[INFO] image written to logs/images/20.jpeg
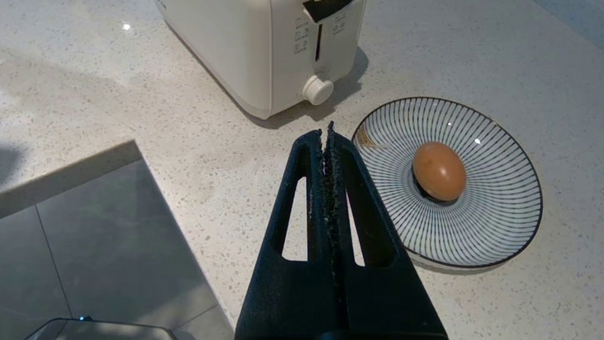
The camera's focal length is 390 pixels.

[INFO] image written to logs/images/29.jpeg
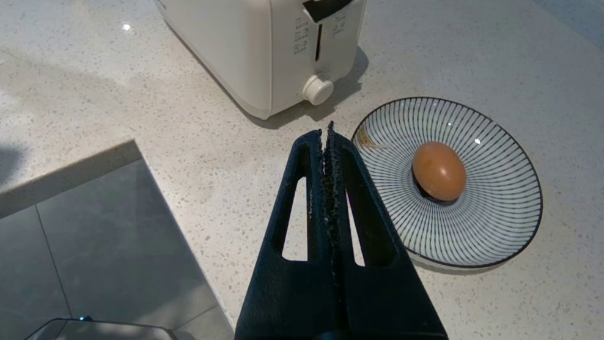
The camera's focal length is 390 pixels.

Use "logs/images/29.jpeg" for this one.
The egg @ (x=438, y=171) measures 2.1 in across.
